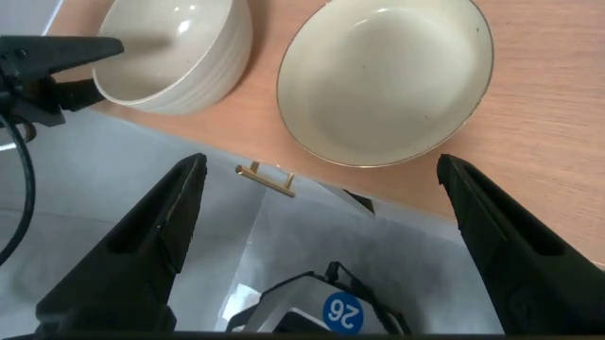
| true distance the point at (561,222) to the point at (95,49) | 14.6 inches. |
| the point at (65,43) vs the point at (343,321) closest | The point at (65,43). |
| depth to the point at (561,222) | 7.2 inches. |
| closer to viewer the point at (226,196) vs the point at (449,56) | The point at (449,56). |
